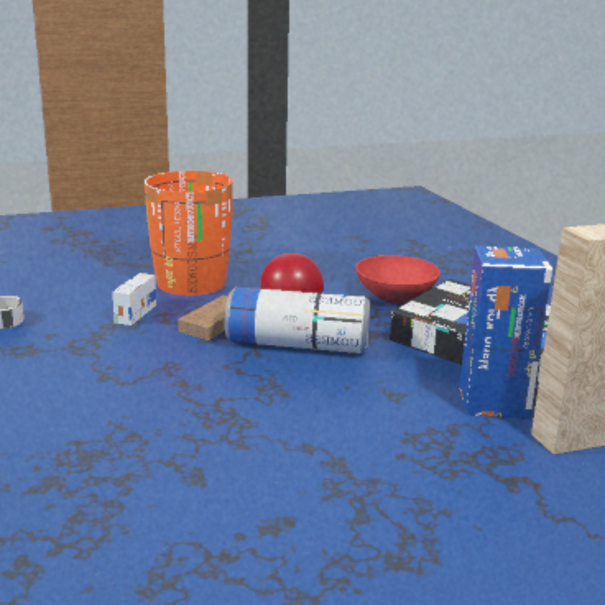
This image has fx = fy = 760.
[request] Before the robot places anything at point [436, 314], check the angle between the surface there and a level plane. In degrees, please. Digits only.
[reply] 1
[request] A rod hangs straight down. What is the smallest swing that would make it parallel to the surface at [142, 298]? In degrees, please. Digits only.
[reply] 1
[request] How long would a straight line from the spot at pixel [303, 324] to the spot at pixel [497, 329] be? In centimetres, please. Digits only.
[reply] 18
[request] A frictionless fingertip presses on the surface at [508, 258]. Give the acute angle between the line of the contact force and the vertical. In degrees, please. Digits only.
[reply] 2
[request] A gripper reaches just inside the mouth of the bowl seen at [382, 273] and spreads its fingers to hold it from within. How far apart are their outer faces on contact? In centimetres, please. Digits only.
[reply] 9
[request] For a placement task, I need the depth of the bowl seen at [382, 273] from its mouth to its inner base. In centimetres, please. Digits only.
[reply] 3
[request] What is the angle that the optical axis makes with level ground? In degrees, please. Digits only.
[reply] 23
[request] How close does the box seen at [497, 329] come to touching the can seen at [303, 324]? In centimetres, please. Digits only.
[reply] 9
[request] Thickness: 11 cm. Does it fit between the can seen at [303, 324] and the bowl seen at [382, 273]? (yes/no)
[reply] No
